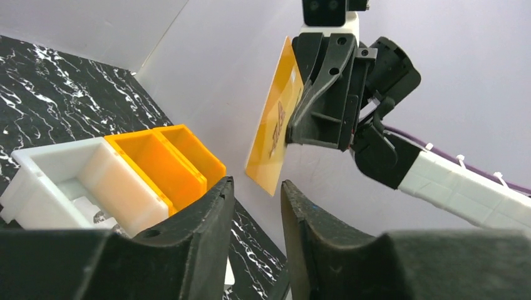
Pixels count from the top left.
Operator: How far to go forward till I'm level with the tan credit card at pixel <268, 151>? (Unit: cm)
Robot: 1.8
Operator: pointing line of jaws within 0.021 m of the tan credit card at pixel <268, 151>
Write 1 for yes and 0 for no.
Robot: 1
